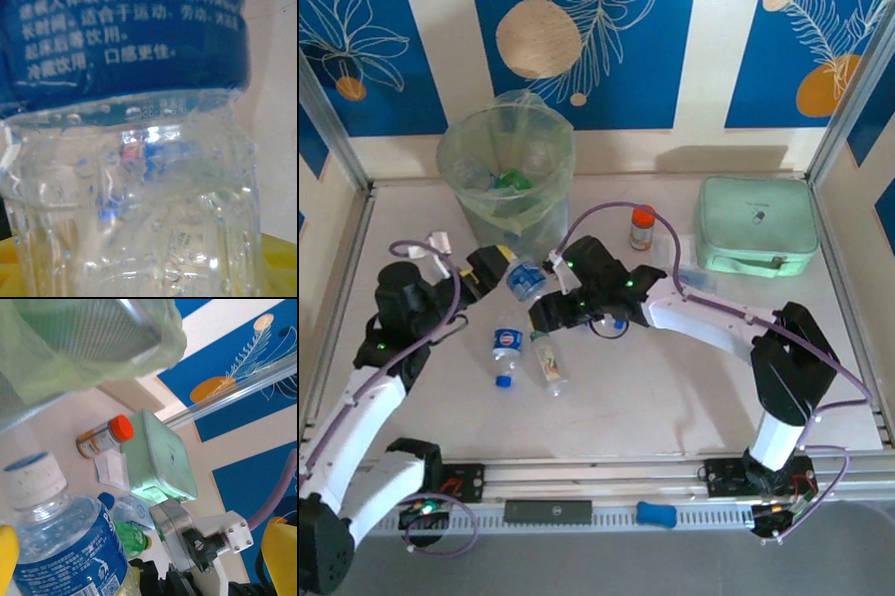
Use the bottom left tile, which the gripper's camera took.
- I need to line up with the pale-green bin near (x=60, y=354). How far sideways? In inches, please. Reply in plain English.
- The off-center distance of the pale-green bin near (x=60, y=354) from the gripper centerline is 2.0 inches left.
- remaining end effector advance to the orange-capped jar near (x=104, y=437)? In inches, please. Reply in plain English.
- Depth-wise, along the approach, the orange-capped jar near (x=104, y=437) lies in front of the fingers by 14.0 inches.
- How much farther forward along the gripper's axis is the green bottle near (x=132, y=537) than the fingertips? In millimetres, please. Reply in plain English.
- The fingertips would draw level with the green bottle near (x=132, y=537) after a forward move of 246 millimetres.
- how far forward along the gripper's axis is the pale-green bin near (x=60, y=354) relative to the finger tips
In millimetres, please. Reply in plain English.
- The approach-axis offset between the TCP and the pale-green bin near (x=60, y=354) is 101 millimetres.
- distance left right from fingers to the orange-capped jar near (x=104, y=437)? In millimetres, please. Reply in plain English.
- The left-right offset of the orange-capped jar near (x=104, y=437) with respect to the end effector is 63 millimetres left.
